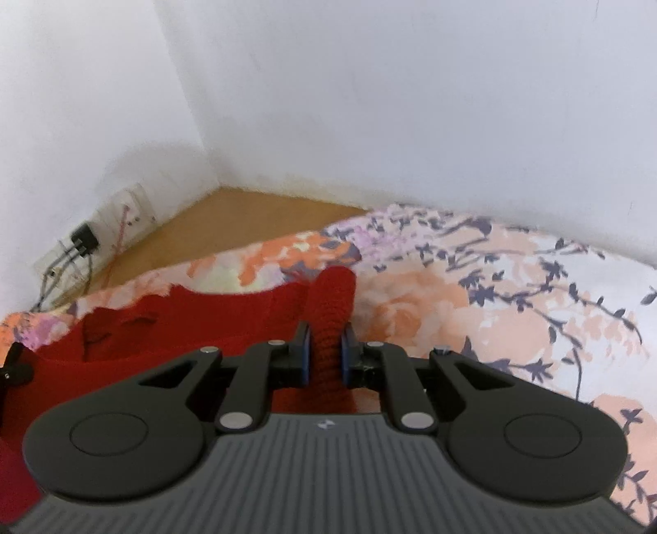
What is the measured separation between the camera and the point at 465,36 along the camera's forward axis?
16.6 cm

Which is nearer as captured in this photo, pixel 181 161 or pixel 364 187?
pixel 364 187

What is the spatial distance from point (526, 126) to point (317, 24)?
21.4 centimetres

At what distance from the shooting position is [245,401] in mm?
62

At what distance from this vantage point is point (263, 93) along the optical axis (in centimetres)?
35.7

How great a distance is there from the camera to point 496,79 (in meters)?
0.17

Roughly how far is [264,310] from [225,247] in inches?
7.45

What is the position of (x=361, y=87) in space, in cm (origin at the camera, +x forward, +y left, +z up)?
(26.1, -3.2, 16.2)

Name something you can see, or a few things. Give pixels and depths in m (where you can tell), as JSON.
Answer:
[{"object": "white walls", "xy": [411, 103], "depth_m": 0.237}, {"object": "red garment", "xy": [331, 304]}, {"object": "sheet", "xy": [493, 312], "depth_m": 0.164}]

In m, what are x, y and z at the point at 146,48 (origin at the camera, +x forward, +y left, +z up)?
(0.404, 0.342, 0.393)

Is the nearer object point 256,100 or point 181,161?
point 256,100

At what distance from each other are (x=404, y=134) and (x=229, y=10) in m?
0.29

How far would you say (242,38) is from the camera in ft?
1.03

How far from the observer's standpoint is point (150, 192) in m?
0.51

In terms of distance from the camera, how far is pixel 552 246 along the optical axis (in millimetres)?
185

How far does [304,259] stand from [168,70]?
48.9cm

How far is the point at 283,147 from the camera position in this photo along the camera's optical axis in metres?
0.40

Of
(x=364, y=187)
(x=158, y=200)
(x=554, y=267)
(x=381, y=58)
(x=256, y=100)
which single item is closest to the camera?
(x=554, y=267)
